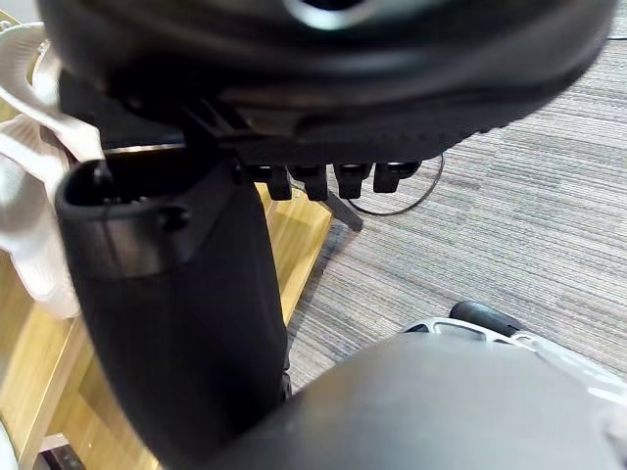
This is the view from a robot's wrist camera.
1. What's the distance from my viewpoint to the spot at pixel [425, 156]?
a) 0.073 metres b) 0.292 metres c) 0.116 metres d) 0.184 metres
a
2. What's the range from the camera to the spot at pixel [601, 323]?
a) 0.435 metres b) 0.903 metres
a
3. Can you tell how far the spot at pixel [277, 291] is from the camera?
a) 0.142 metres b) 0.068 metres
b
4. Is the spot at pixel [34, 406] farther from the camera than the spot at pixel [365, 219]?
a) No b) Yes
a
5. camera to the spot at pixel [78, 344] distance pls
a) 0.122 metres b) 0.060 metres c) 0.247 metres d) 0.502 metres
c
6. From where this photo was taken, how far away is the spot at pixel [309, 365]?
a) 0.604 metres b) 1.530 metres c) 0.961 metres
a
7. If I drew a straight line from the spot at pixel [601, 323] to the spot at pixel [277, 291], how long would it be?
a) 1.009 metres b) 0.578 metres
b
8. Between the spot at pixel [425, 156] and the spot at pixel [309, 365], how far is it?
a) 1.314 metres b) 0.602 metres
b
